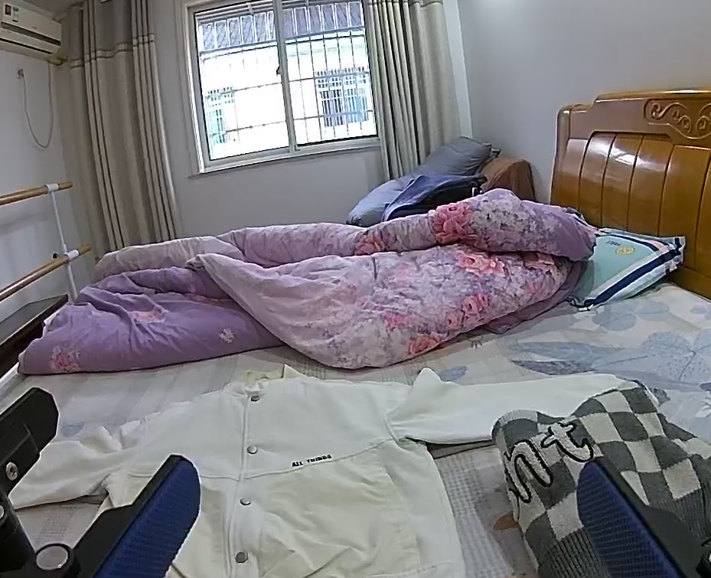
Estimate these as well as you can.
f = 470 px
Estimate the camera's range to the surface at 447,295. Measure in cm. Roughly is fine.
105
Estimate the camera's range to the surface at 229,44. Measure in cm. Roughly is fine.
331
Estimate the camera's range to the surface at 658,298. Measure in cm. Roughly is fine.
109
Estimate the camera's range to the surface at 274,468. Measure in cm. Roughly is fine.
67
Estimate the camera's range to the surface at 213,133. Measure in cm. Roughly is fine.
347
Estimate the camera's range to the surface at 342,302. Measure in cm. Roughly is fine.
111
